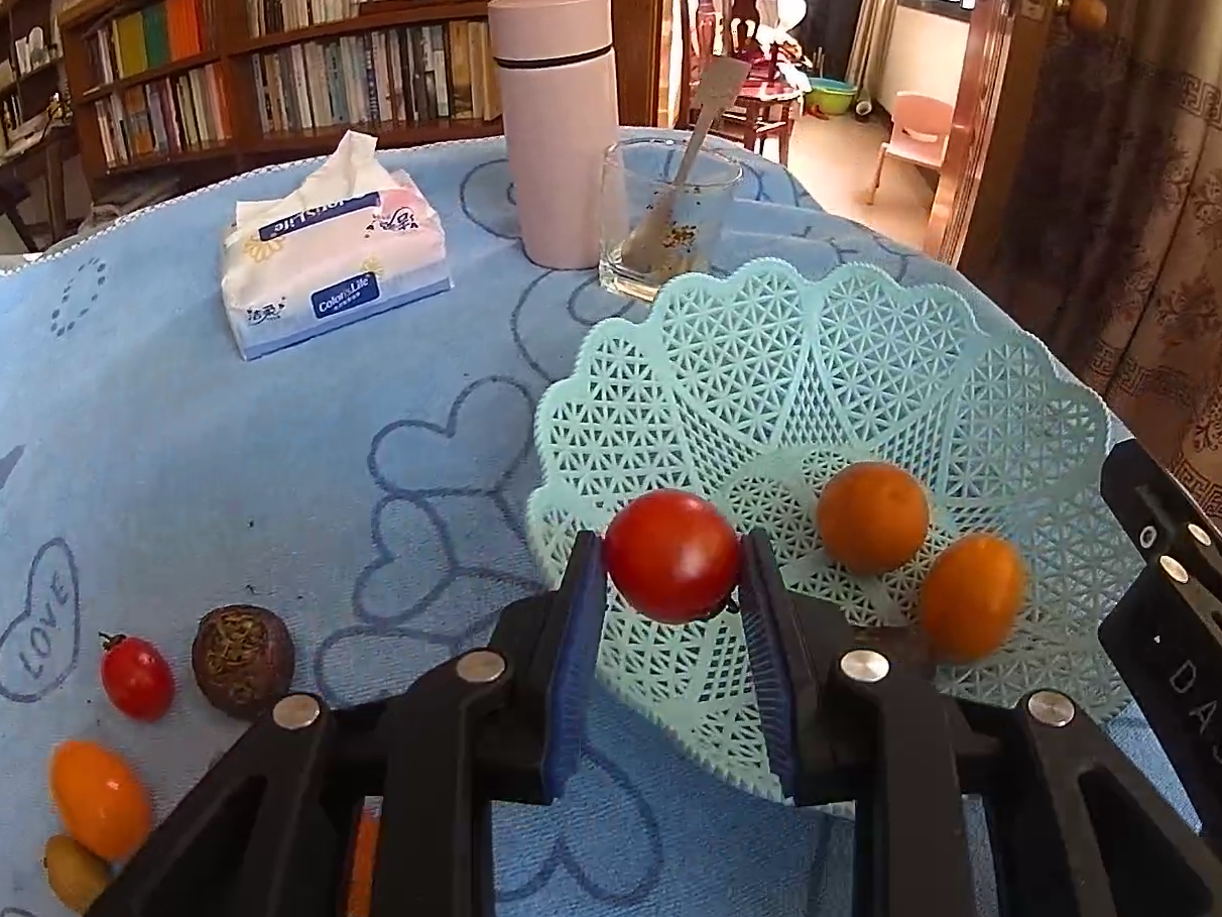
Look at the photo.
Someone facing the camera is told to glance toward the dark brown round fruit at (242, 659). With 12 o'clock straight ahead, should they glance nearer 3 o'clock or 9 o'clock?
3 o'clock

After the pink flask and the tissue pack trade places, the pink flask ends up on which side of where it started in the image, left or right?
left

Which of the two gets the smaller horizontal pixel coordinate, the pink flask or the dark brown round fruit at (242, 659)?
the dark brown round fruit

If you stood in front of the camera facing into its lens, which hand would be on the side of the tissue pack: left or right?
right

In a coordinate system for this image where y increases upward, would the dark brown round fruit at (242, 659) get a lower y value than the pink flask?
yes

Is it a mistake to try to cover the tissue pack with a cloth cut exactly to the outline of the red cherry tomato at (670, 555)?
yes

